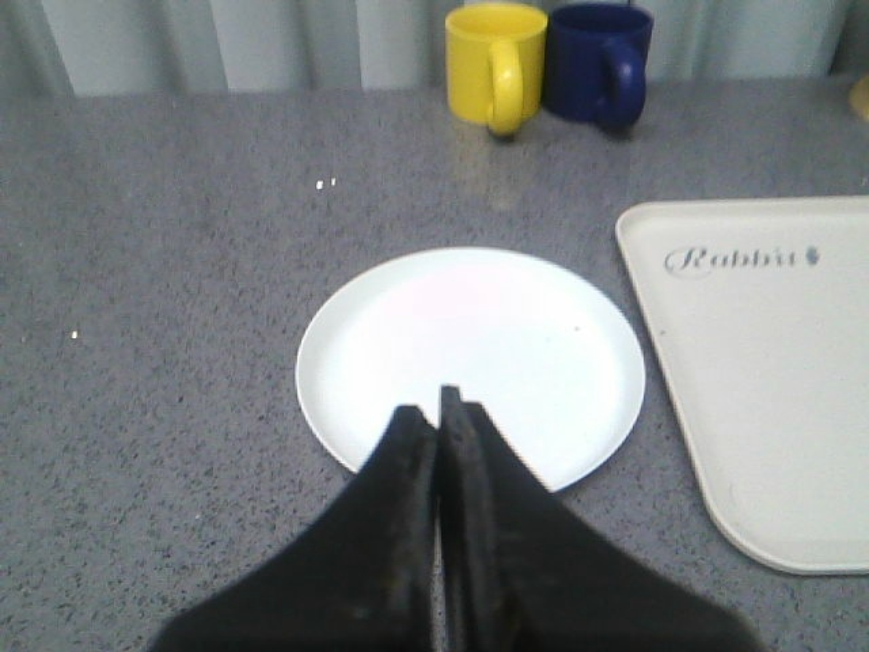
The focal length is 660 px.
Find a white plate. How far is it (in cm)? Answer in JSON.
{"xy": [498, 325], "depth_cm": 40.4}
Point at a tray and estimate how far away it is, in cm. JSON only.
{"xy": [752, 285], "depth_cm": 41.6}
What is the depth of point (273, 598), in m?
0.062
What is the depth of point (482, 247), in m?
0.466
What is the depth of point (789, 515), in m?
0.303
